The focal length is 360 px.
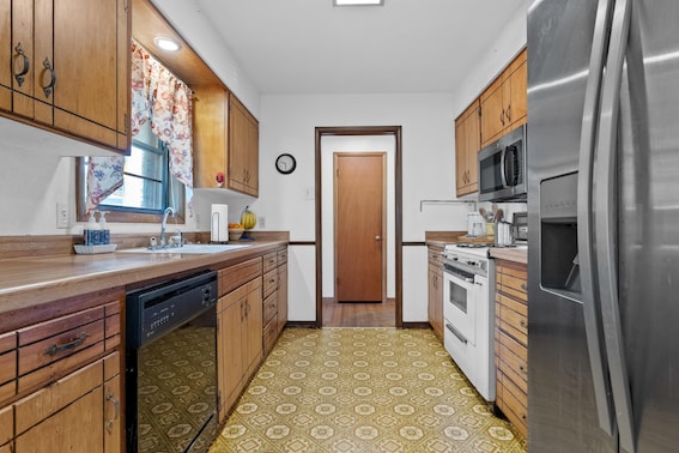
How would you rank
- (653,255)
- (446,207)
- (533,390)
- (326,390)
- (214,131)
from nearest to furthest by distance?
1. (653,255)
2. (533,390)
3. (326,390)
4. (214,131)
5. (446,207)

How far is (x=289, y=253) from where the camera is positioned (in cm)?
382

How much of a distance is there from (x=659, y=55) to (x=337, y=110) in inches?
133

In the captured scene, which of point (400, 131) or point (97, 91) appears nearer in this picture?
point (97, 91)

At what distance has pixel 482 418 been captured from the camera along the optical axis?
76.8 inches

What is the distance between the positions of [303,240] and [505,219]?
6.55 ft

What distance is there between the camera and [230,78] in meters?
2.92

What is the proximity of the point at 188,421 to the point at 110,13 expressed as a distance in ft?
5.48

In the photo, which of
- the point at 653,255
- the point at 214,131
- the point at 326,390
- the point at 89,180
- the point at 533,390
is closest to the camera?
the point at 653,255

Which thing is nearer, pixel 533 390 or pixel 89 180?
pixel 533 390

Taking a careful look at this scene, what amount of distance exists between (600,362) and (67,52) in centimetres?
181

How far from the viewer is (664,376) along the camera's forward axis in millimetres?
620

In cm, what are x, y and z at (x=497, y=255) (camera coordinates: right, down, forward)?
(86, 16, 192)

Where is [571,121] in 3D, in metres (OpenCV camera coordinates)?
(0.58, -0.26, 0.88)

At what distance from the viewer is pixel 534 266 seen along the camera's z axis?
1075 millimetres

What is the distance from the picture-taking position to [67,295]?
2.72 feet

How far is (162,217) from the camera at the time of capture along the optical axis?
2526mm

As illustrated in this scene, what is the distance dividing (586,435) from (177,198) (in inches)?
112

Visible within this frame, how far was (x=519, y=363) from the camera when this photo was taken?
1.71 meters

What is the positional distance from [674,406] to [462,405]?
1.67m

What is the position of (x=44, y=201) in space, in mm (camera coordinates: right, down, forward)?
(-1248, -104, 1522)

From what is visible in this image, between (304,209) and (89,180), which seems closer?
(89,180)

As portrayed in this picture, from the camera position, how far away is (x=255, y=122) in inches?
146
